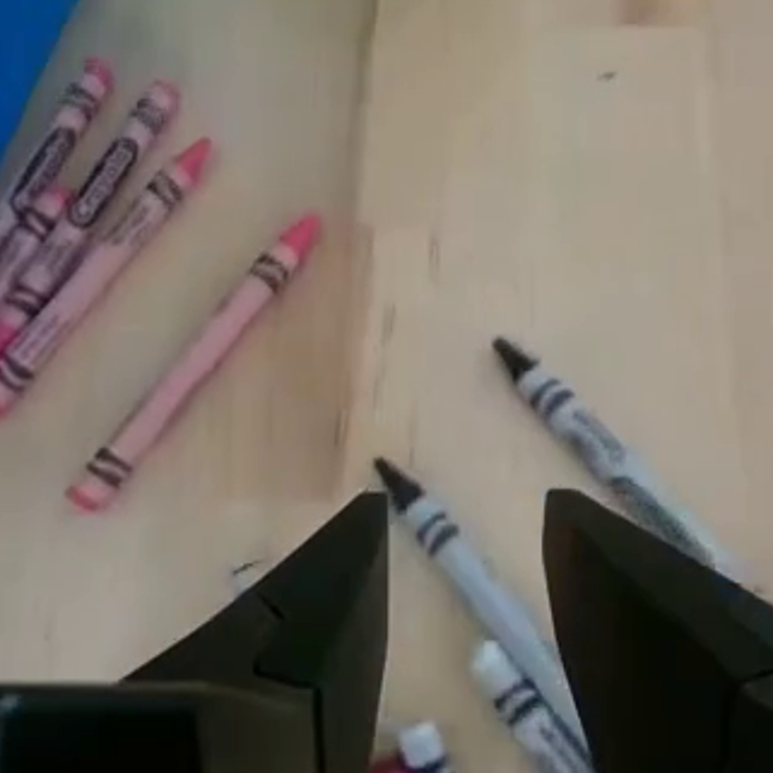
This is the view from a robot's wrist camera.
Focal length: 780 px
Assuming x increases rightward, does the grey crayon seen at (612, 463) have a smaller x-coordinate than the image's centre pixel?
no
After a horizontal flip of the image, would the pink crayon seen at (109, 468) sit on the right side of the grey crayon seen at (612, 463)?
yes
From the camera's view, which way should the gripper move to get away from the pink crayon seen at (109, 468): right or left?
right
